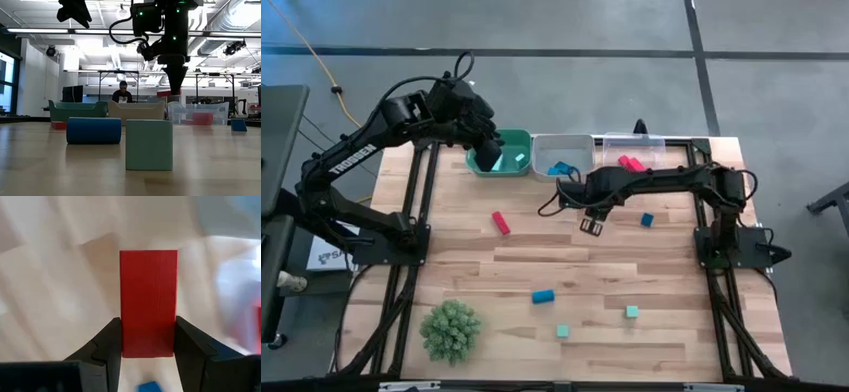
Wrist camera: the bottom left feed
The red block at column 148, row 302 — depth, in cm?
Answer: 9 cm.
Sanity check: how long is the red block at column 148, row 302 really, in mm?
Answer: 57 mm.
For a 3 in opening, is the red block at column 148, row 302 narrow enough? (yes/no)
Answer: Yes.
